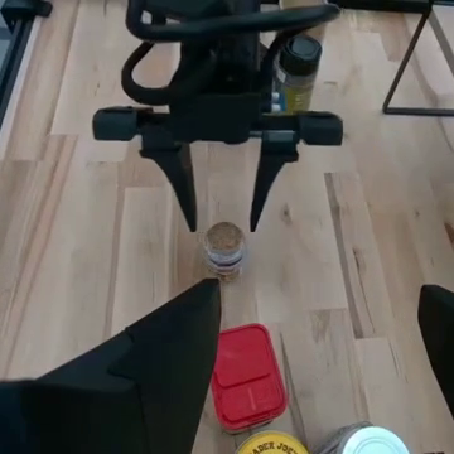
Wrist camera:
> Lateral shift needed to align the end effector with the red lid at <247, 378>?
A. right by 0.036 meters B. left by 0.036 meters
B. left by 0.036 meters
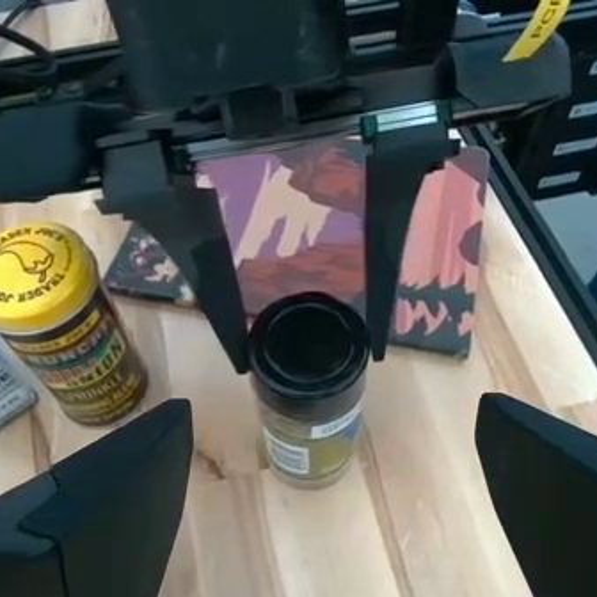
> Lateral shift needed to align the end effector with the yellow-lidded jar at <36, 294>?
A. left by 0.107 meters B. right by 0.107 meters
A. left by 0.107 meters
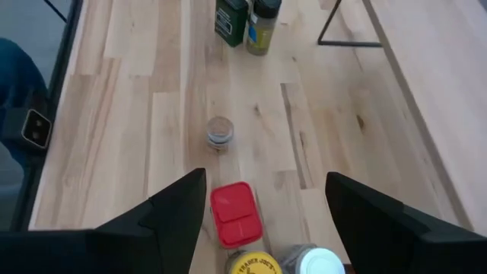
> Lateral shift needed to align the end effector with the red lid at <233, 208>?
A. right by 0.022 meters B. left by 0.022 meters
B. left by 0.022 meters
